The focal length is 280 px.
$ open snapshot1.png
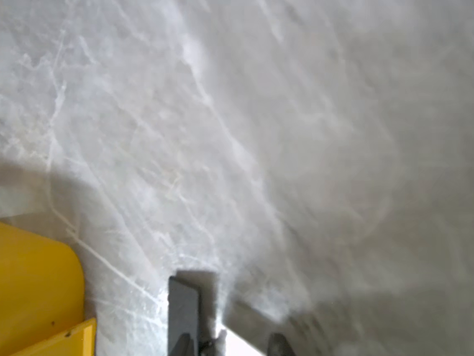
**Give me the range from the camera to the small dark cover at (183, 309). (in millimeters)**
109

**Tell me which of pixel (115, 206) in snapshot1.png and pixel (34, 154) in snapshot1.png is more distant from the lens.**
pixel (34, 154) in snapshot1.png

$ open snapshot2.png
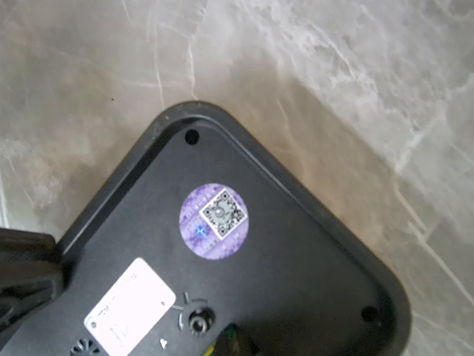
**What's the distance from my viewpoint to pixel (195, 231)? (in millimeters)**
102

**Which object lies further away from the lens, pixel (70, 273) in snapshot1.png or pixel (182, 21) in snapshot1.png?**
pixel (70, 273) in snapshot1.png

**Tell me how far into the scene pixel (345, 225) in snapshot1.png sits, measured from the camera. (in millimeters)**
88

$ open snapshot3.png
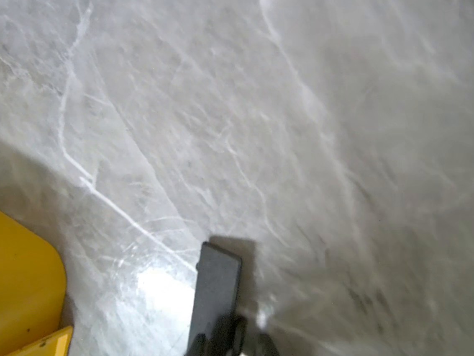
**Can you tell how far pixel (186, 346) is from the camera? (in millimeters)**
108

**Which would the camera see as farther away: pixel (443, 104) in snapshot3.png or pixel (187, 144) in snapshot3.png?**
pixel (187, 144) in snapshot3.png

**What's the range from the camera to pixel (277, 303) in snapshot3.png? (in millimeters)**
94

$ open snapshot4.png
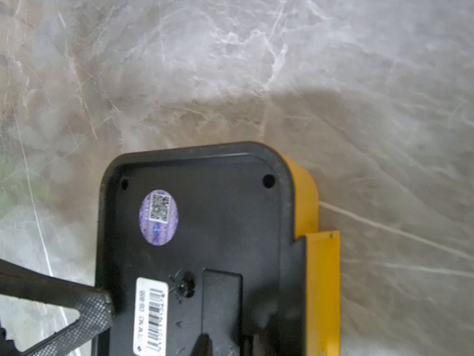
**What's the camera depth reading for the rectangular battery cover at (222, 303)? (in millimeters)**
101

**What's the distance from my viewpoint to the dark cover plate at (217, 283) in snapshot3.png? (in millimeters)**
97

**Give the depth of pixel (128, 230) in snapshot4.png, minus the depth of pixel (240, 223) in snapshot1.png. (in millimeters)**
29

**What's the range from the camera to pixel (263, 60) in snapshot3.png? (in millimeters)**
93

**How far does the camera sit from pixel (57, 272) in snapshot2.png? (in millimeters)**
93

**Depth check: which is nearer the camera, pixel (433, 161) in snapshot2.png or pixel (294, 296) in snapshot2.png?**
pixel (294, 296) in snapshot2.png

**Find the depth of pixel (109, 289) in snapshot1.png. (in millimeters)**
128

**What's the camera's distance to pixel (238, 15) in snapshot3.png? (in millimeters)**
96

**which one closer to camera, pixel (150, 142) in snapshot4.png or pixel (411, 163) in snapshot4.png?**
pixel (411, 163) in snapshot4.png

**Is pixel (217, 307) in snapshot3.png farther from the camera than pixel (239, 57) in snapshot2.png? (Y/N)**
N

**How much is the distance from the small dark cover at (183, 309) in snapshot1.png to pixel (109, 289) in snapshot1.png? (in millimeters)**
43

